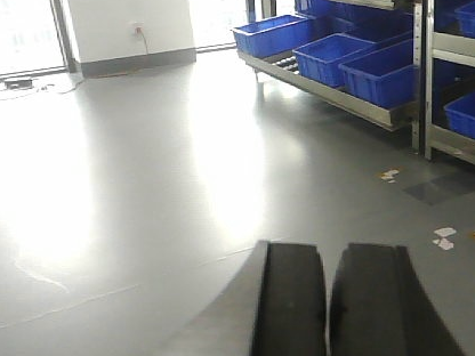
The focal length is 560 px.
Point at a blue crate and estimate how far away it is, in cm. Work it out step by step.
Location: (310, 57)
Endpoints: (300, 73), (373, 47)
Size in pixels = √((373 - 300)² + (73 - 47)²) = 77 px
True size ≈ 42.0 cm
Depth = focal length × true size / size in pixels = 560 × 42.0 / 77 = 305.5 cm
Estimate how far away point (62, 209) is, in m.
2.183
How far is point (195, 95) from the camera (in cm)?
357.1
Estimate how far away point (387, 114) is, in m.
2.442
